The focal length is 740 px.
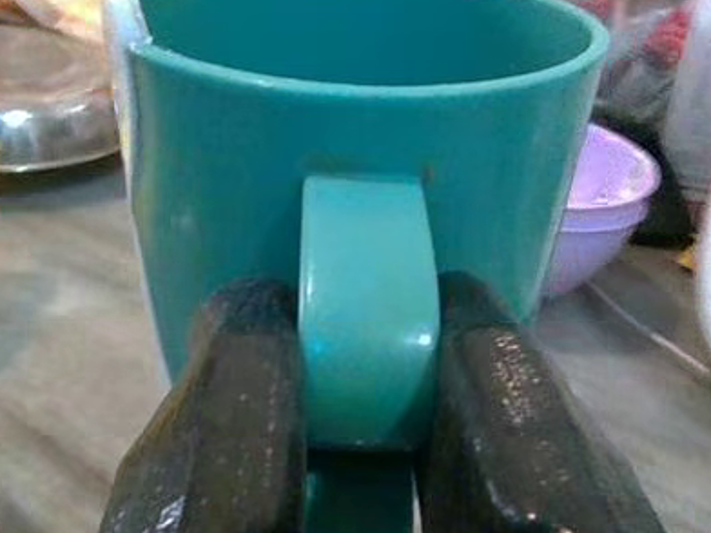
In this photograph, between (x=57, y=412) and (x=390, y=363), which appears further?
(x=57, y=412)

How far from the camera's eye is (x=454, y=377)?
70 millimetres

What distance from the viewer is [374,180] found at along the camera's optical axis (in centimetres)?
9.4

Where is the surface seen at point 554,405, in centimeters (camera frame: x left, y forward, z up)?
(-1.8, 6.6, -1.3)

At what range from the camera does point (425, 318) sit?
7.5 cm

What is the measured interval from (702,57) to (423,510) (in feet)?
1.646

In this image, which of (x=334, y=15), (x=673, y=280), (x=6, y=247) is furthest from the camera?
(x=673, y=280)

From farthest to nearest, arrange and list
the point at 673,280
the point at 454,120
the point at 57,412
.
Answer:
the point at 673,280 > the point at 57,412 > the point at 454,120

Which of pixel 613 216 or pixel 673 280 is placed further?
pixel 673 280

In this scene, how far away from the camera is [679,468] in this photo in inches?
11.64

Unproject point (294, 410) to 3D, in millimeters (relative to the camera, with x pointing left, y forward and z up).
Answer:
(6, 65, -13)

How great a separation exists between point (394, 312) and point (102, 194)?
1.317ft

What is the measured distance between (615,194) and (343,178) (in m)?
0.322

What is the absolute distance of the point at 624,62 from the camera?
1.759ft

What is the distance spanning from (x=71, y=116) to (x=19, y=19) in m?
0.180

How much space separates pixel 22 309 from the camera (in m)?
0.319

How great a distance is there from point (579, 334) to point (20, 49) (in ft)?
1.258

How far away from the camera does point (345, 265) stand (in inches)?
3.11

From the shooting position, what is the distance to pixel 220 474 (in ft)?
0.193

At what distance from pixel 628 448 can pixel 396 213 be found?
0.830ft

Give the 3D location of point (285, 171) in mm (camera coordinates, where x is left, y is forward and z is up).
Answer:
(9, 95, 12)

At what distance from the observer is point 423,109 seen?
9.1cm

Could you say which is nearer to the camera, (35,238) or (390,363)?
(390,363)
